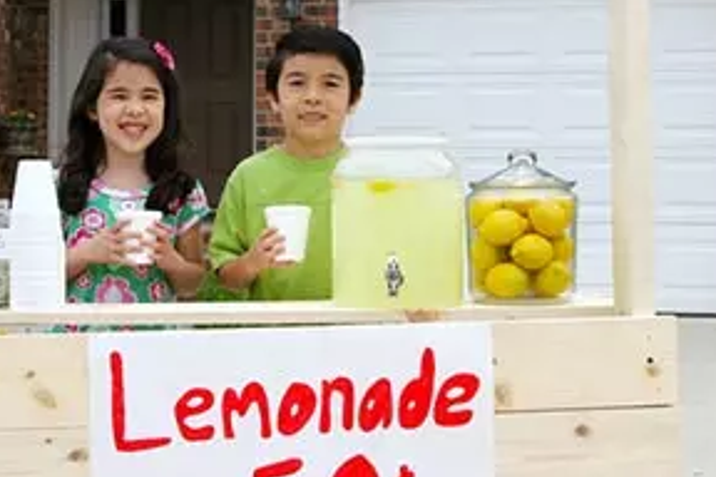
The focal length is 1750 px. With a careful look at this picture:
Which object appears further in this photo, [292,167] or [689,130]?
[689,130]

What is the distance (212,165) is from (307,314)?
35.0ft

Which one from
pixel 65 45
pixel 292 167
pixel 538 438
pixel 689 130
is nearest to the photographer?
pixel 538 438

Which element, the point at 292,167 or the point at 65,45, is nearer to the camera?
the point at 292,167

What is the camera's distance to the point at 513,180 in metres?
3.10

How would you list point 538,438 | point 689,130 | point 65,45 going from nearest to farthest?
point 538,438 → point 689,130 → point 65,45

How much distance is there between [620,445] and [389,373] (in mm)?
422

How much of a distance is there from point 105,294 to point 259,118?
7452 millimetres

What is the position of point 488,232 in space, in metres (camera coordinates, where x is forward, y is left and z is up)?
(3.08, -0.23, 0.01)

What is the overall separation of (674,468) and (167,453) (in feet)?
2.88

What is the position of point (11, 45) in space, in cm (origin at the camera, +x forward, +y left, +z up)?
(1230, 247, 137)

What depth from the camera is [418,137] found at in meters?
3.17

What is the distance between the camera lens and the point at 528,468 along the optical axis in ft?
9.82

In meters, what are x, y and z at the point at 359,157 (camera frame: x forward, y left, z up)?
(3.07, 0.00, 0.14)

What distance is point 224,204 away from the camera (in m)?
3.91

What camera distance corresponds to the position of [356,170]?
10.0 ft

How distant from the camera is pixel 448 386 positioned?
295 centimetres

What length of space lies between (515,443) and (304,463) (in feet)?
1.19

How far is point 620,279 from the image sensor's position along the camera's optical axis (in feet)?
10.1

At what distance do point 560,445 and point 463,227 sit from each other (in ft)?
1.40

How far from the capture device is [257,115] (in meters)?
11.5

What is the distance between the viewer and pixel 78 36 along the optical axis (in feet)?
42.7

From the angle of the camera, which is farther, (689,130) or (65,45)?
(65,45)
